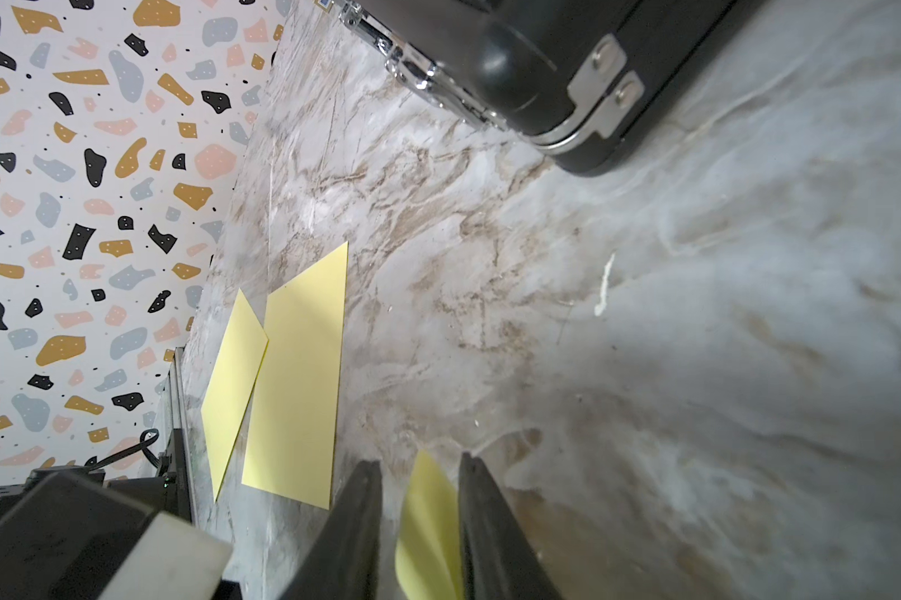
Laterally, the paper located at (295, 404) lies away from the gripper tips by 8.7cm left.
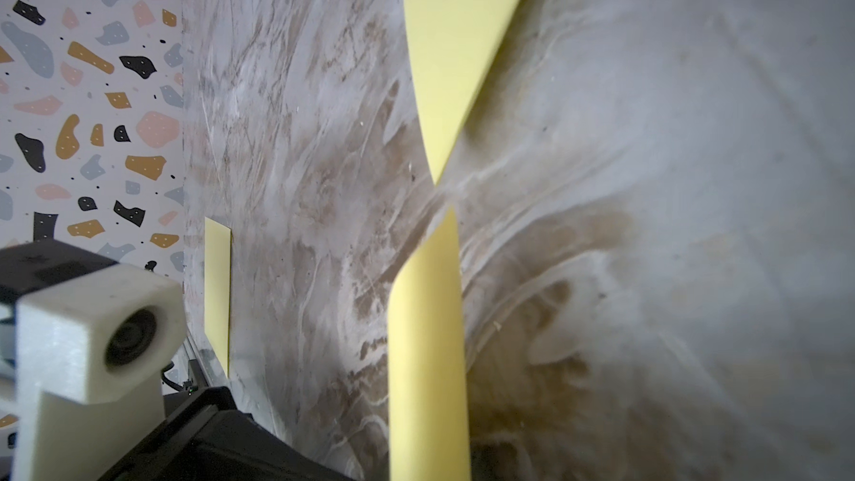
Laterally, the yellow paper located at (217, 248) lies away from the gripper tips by 24.8cm left.
